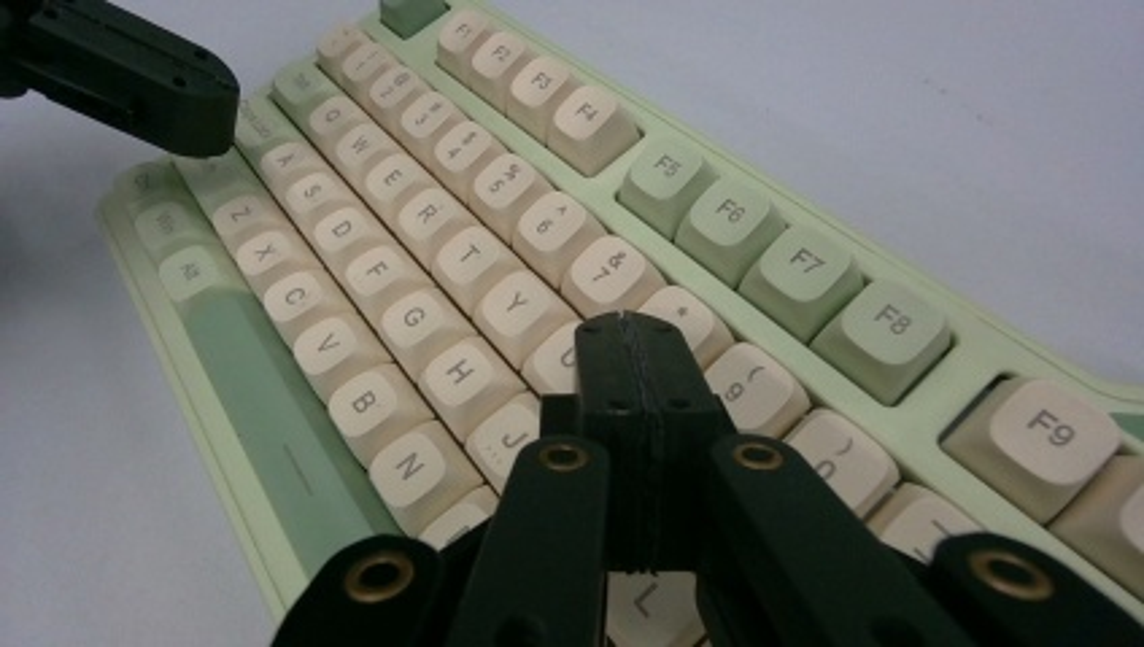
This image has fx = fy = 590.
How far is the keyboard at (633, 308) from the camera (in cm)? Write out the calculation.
Real span ~ 20.3 cm
Edges: (138, 305), (980, 311)
Span in the image = sqrt((980 - 138)**2 + (311 - 305)**2) = 842 px
Depth = focal length * real span / span in the image = 590 * 20.3 / 842 = 14.2 cm
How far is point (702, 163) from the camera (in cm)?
12.9
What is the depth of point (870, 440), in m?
0.097
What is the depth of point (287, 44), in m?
0.260
